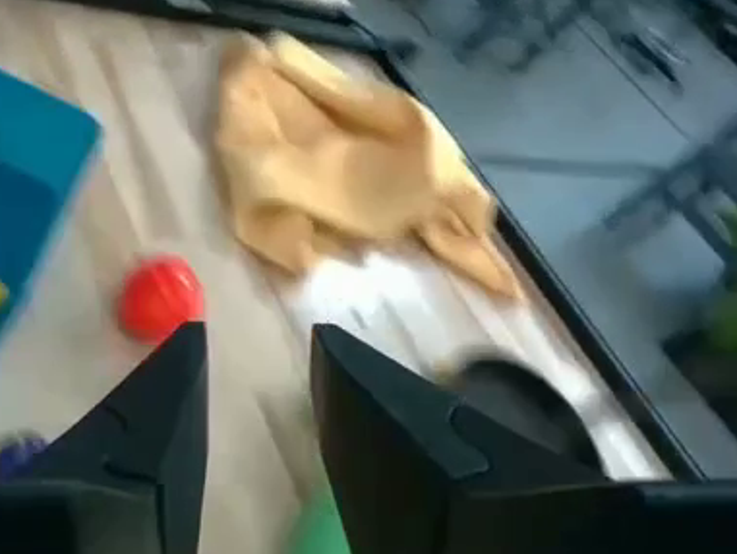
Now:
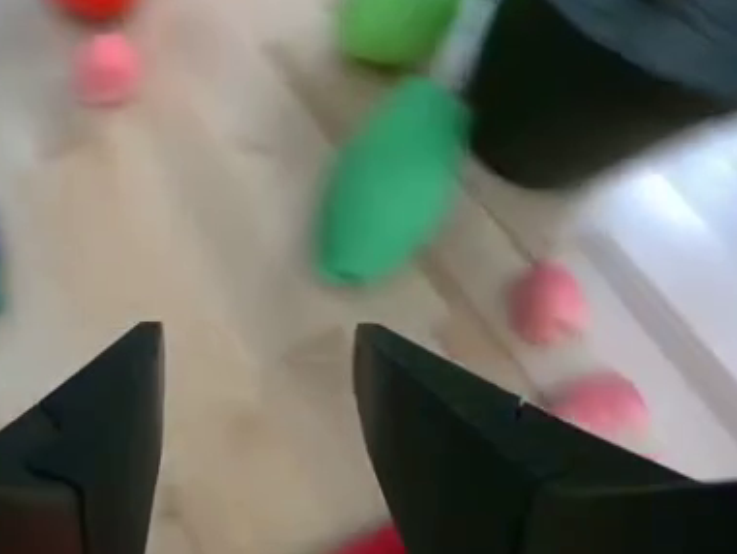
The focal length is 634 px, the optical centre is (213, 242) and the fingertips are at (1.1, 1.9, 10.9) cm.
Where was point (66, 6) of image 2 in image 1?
[130, 330]
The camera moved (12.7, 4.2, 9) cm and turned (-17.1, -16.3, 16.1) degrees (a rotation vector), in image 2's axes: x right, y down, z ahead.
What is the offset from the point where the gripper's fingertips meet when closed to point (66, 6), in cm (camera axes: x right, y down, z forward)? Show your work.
Match in image 1: (130, 330)
Lens distortion: small
Corrected for the turn = (130, 330) rotated by (17.1, 16.3, -16.1) degrees = (312, 135)
Shift in x = 312 - 66 = 246 px
Pixels from centre = 312 - 213 = 99 px
Depth = (focal length · move right - pixels from centre · move ahead) / shift = (634 · 12.7 - 99 · 9) / 246 = (8051.8 - 891) / 246 = 7160.8 / 246 = 29.1 cm
Right of the camera = (x - centre x) · depth / focal length = (66 - 213) · 29.1 / 634 = -6.7 cm
Down from the camera = (y - centre y) · depth / focal length = (6 - 242) · 29.1 / 634 = -10.8 cm
Offset = (right, down, depth) - fingertips = (-6.7, -10.8, 29.1) - (1.1, 1.9, 10.9) = (-7.8, -12.7, 18.2) cm
Between the fingers? no
